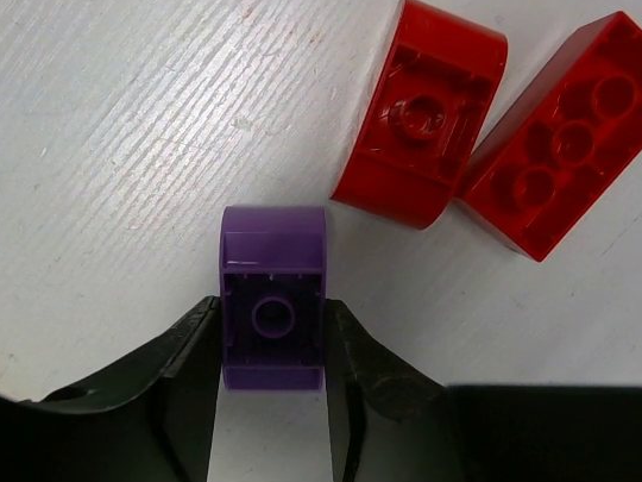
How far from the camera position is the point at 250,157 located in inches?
6.01

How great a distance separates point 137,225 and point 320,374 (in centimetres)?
7.8

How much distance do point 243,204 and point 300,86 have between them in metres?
0.042

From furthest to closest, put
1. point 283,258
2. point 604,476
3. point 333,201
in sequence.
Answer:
point 333,201 > point 283,258 > point 604,476

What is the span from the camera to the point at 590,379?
17.9cm

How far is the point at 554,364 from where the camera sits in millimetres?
176

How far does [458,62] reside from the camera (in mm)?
132

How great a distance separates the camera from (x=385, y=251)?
0.533ft

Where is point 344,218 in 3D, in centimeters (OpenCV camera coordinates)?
(0.8, -0.8, 15.9)

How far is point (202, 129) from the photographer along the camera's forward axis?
0.491 ft

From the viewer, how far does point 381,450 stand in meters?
0.057

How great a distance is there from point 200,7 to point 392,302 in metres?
0.115

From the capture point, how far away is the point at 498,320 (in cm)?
17.1

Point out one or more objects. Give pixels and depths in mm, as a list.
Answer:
- purple lego [272,312]: 144 mm

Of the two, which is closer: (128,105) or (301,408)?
(128,105)

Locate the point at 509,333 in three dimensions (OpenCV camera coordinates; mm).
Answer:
(68, 34, 172)

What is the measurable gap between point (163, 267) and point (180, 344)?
6.3cm

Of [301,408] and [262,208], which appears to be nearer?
[262,208]
